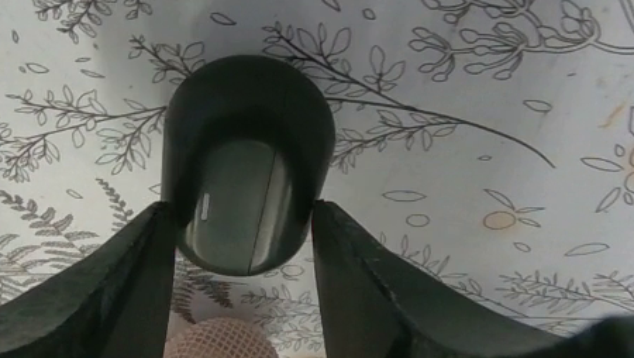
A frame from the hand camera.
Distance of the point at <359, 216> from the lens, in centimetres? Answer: 18.0 cm
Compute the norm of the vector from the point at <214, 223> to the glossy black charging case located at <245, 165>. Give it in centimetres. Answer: 1.8 cm
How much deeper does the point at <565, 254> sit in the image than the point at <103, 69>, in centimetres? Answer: 4.7 cm
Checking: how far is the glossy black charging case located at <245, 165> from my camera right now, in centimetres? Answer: 13.4 cm
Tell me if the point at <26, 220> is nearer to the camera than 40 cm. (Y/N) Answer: Y
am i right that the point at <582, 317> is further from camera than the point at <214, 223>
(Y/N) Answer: Y
